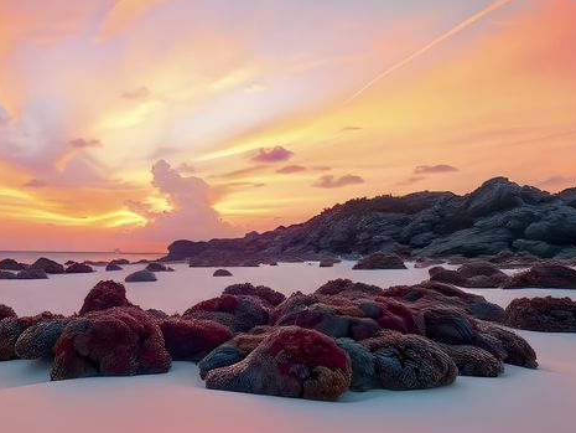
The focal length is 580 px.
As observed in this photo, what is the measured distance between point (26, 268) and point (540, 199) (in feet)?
108

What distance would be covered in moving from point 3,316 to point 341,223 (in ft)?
144

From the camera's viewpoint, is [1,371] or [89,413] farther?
[1,371]

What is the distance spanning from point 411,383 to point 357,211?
50.2 metres

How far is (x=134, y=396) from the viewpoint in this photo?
536 cm

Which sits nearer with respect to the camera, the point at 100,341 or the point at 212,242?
the point at 100,341

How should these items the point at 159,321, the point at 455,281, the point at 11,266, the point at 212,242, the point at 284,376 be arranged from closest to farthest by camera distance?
the point at 284,376 < the point at 159,321 < the point at 455,281 < the point at 11,266 < the point at 212,242

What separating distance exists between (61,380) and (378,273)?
21.8 meters

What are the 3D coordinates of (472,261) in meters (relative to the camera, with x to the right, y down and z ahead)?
(8.25, 1.94, 32.06)

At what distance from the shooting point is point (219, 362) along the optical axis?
6.26m

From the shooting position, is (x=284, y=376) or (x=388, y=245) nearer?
(x=284, y=376)

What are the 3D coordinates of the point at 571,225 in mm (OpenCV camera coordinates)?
(14359, 128, 36732)

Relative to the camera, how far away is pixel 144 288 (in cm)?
1970

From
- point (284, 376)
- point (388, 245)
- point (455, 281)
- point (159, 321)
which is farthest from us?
point (388, 245)

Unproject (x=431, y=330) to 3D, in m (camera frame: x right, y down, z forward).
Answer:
(1.55, 1.32, 7.89)

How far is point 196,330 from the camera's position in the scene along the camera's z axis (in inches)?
280

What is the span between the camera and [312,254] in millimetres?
48823

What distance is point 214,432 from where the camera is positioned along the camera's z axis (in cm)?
445

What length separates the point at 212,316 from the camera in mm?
8513

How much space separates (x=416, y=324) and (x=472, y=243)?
30597mm

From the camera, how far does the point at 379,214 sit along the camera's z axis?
166ft

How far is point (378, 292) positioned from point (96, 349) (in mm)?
6857

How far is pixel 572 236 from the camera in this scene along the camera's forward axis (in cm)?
3687
